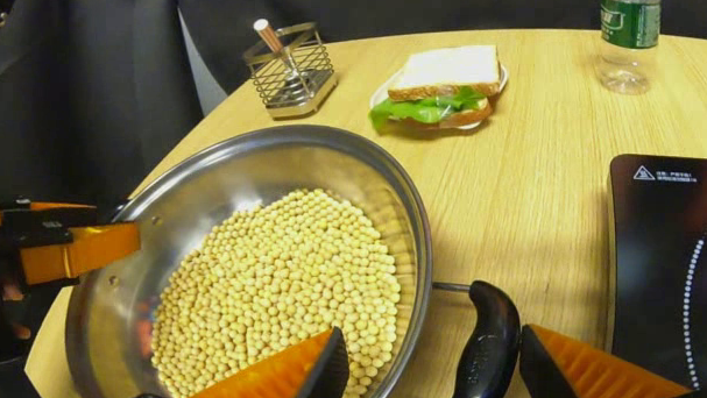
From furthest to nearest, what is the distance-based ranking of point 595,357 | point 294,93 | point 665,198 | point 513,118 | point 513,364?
point 294,93
point 513,118
point 665,198
point 513,364
point 595,357

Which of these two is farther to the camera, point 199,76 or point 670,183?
point 199,76

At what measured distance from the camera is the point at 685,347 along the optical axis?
3.89 inches

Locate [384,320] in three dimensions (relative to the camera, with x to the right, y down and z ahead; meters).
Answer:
(0.015, 0.078, 0.198)

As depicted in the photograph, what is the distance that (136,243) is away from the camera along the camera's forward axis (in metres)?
0.244

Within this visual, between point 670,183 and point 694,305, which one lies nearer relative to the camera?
point 694,305

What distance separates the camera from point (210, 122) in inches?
20.60

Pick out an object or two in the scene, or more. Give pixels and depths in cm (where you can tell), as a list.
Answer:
- plate (504, 80)
- water bottle (630, 4)
- steel pot (202, 197): 28.3 cm
- wire utensil holder (289, 66)

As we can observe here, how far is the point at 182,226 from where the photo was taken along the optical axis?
0.919 feet

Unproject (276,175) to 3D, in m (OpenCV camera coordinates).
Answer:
(-0.061, -0.020, 0.286)

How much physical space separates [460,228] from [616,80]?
10.09 inches

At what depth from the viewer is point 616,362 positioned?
9.0cm

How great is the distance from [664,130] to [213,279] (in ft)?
1.356

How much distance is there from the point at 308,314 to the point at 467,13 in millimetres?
600

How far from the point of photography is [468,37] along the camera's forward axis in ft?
1.658

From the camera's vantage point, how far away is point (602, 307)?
176mm

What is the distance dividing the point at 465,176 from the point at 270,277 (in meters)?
0.179

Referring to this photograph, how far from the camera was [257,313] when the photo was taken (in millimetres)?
229
